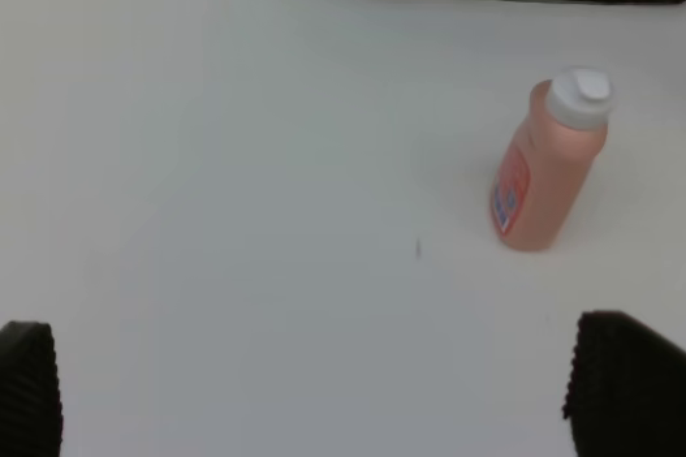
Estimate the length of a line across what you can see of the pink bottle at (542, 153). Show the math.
Actual size: about 3.8 cm
Opposite edges: (512, 141), (586, 172)
Size in pixels = sqrt((586 - 512)^2 + (172 - 141)^2) = 80 px
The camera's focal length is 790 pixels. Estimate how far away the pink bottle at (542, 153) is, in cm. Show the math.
Depth = focal length * actual size / size in pixels = 790 * 3.8 / 80 = 37.5 cm
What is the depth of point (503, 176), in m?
0.401
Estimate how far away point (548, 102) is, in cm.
34.1
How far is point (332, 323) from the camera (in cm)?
38.7
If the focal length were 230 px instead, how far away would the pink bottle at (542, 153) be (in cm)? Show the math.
Depth = focal length * actual size / size in pixels = 230 * 3.8 / 80 = 10.9 cm
